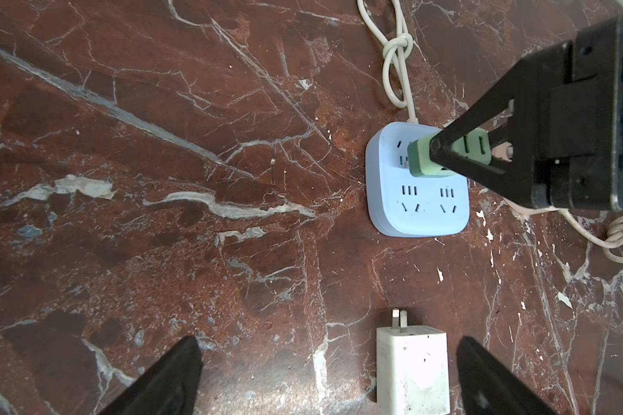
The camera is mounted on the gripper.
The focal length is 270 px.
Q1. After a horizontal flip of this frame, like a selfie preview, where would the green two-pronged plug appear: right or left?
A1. left

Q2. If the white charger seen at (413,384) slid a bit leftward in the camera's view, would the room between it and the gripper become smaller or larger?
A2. smaller

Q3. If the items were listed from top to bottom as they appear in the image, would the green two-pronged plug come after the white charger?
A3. no

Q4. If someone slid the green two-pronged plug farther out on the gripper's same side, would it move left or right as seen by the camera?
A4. right

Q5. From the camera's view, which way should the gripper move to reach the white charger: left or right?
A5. right

